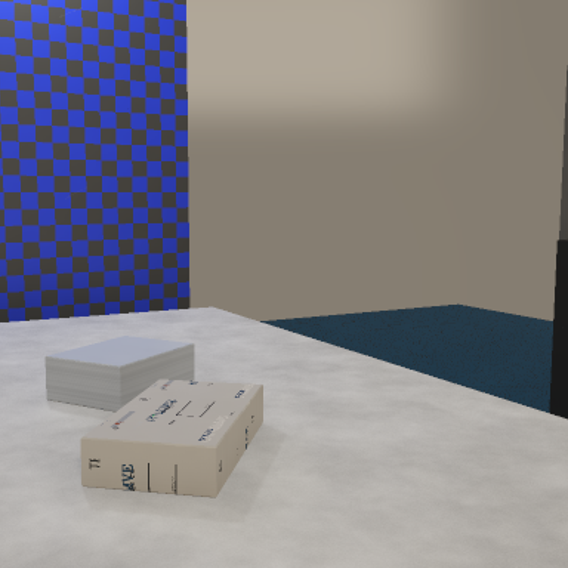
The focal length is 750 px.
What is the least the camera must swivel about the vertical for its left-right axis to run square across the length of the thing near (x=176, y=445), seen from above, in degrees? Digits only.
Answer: 9
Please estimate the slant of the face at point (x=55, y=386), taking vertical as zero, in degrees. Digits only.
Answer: 0
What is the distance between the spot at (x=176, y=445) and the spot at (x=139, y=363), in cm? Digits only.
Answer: 17.6
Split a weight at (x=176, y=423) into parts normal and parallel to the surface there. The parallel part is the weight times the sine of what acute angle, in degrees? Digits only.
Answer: 0
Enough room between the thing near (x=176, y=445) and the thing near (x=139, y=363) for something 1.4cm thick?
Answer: Yes
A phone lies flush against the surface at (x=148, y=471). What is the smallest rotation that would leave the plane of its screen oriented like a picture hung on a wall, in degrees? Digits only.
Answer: 0
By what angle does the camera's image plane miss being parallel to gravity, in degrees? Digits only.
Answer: 7
